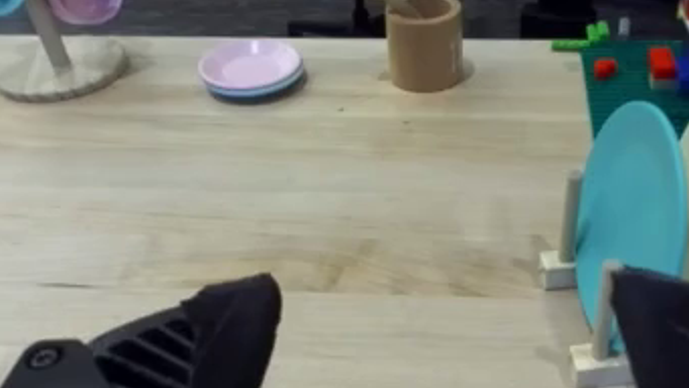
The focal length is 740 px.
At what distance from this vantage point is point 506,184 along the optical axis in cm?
47.0

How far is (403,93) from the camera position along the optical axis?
0.58 metres

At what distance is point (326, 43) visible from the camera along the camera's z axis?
65.5 cm

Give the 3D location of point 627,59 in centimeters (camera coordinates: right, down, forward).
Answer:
(22.6, -10.8, 57.4)

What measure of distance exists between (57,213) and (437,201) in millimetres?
239

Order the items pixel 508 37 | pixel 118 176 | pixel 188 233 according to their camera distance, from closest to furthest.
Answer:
1. pixel 188 233
2. pixel 118 176
3. pixel 508 37

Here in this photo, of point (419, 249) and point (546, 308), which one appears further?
point (419, 249)

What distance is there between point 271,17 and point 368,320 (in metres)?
2.58

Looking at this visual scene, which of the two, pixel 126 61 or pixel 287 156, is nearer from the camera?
pixel 287 156

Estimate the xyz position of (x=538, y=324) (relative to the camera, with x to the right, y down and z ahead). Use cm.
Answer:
(10.0, 6.8, 37.2)

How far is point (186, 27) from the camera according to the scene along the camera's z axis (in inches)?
112.69

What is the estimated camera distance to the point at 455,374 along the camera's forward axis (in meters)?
0.35

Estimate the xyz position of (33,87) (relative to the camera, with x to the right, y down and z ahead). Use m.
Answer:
(-0.238, -0.081, 0.615)

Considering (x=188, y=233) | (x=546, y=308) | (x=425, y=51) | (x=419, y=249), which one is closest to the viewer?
(x=546, y=308)

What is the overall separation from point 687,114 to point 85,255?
41.0 cm

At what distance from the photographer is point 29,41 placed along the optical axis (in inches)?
27.73

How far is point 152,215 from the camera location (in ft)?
1.58

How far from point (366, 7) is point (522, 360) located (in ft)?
6.82

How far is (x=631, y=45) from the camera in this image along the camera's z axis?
590 millimetres

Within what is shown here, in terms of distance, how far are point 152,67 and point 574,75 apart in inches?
13.63

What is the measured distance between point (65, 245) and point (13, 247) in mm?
31

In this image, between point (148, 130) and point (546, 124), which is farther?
point (148, 130)

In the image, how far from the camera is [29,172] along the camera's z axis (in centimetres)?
53.3
